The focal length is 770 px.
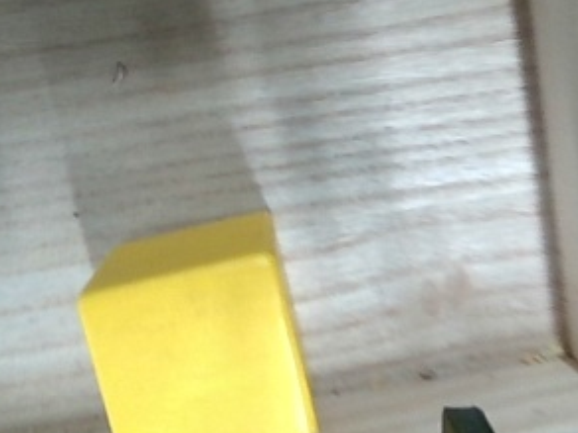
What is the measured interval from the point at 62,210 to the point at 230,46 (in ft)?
0.229

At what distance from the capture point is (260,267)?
0.602 feet

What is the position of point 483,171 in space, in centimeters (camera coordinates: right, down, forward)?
(5.8, -1.4, 23.0)

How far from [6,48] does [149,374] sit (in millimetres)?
103

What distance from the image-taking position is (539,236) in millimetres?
235

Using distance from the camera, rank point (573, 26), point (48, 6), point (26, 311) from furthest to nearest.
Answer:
1. point (26, 311)
2. point (48, 6)
3. point (573, 26)

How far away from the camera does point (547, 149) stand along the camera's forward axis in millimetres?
228

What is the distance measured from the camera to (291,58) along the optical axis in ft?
0.721

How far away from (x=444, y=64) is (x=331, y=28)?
3.5 centimetres

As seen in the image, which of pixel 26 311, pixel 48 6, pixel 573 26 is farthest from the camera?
pixel 26 311

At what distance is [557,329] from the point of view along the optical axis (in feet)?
0.793

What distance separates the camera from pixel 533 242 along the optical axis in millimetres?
235

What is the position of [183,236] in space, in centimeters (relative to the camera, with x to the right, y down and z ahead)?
(-3.0, 0.5, 22.0)

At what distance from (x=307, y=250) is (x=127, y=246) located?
0.053m

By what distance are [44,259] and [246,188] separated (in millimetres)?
64

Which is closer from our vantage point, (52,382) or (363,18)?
(363,18)

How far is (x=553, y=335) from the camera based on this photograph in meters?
0.242

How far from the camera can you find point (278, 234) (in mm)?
232

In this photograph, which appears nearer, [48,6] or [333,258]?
[48,6]

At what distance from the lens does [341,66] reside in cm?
22.1

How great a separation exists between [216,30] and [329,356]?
105 millimetres

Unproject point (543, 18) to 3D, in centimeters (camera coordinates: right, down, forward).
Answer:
(7.1, -5.5, 21.1)
